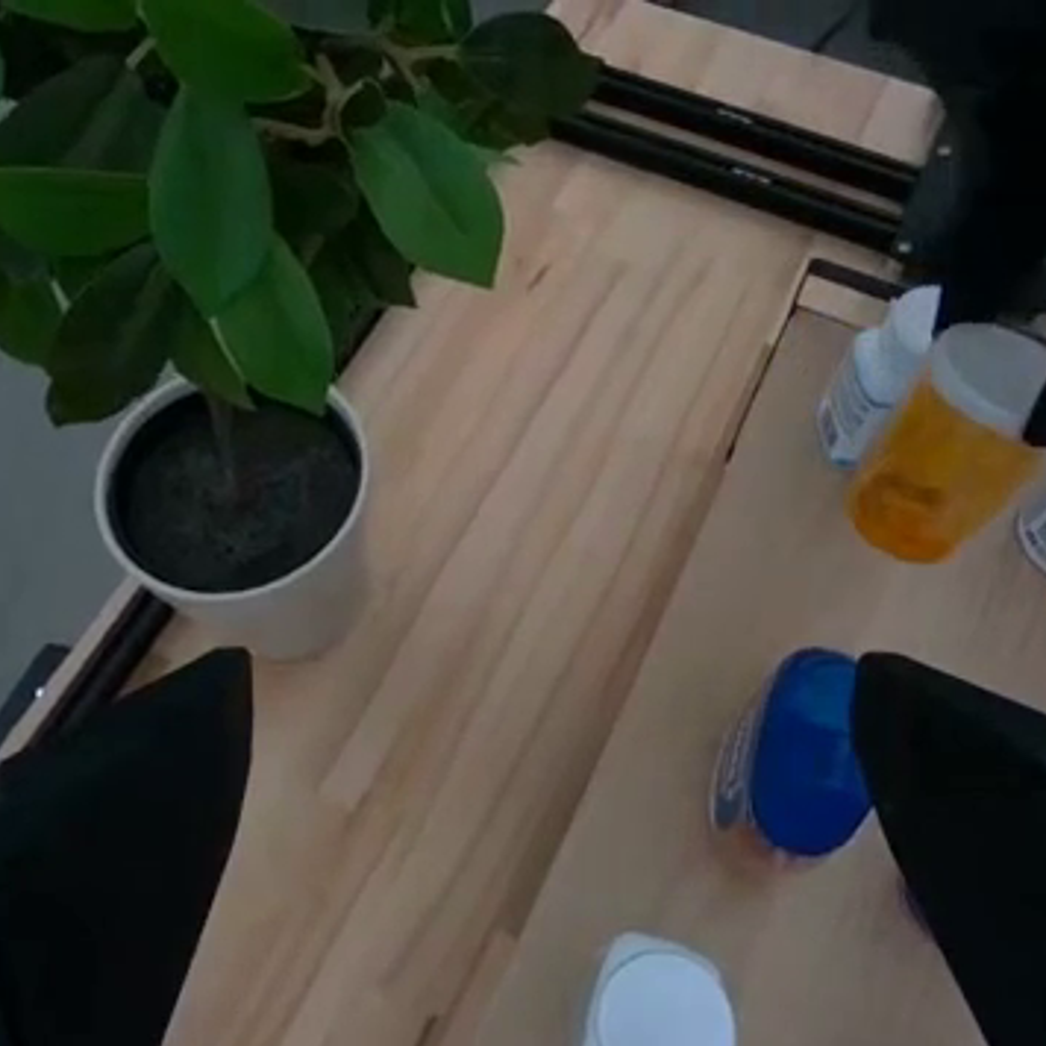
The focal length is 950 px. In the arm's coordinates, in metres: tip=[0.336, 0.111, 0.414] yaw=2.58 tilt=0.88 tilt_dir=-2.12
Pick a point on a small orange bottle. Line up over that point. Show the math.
Small orange bottle: pixel (944, 468)
Spot straight below the gripper: (527, 972)
Gap right in the picture ≈ 0.123 m
Gap up in the picture ≈ 0.121 m
Picture right, in the arm's axes = (cos(yaw), sin(yaw)) = (cos(2.58), sin(2.58)) = (-0.846, 0.533)
Picture up, in the arm's axes = (-sin(yaw), cos(yaw)) = (-0.533, -0.846)
Move = gap right × picture right + gap up × picture up = 0.123 × (-0.846, 0.533) + 0.121 × (-0.533, -0.846) = (-0.169, -0.037) m
Goal = tip + move = (0.336, 0.111) + (-0.169, -0.037) = (0.167, 0.074) m
Distance to move = √((-0.169)² + (-0.037)²) = 0.173 m
Lined up already (within 0.02 m)? 0.173 ≥ 0.02, so no
